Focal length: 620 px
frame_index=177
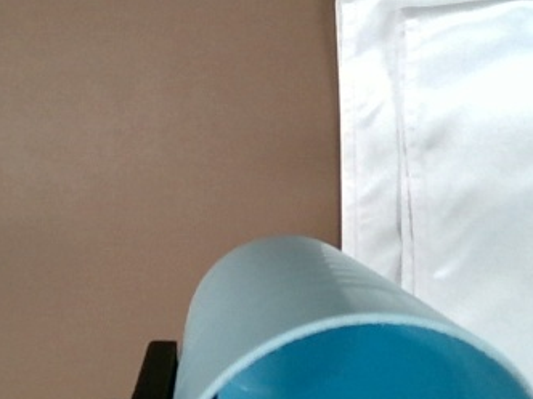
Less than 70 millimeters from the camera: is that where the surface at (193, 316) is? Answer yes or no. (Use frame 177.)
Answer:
no
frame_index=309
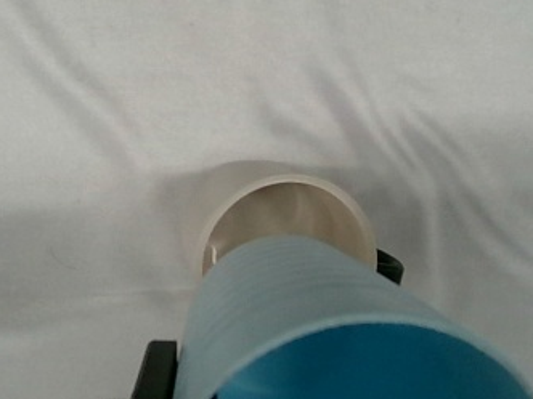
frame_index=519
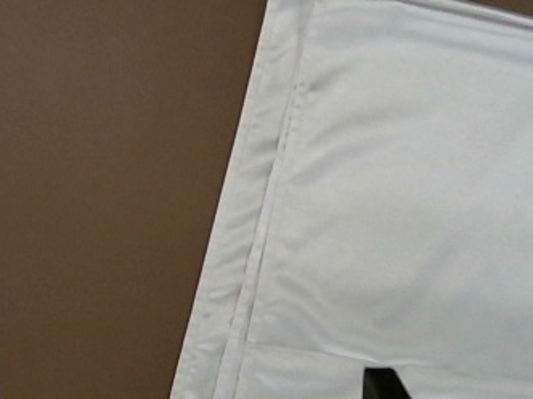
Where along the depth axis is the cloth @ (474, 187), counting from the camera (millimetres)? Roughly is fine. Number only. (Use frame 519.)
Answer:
629
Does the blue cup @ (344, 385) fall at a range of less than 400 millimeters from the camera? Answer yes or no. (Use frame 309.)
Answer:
yes
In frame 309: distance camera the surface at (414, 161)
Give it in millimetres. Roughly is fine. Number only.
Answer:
416
